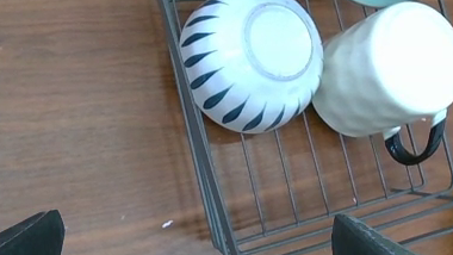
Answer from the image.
Q: Would you say my fingertips are to the left of the bowl at pixel <252, 45>?
A: Yes
Q: Can you tell me whether moving the gripper 400 mm forward would leave its fingertips short of the bowl at pixel <252, 45>?
A: No
